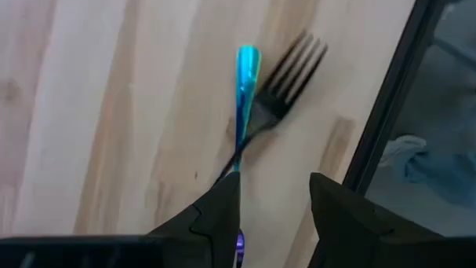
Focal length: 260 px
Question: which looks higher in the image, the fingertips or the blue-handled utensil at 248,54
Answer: The blue-handled utensil at 248,54.

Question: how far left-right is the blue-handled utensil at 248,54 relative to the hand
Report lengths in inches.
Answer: Left 0.5 inches.

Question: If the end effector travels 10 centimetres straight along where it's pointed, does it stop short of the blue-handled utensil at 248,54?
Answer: No.

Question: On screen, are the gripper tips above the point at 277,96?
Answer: No.

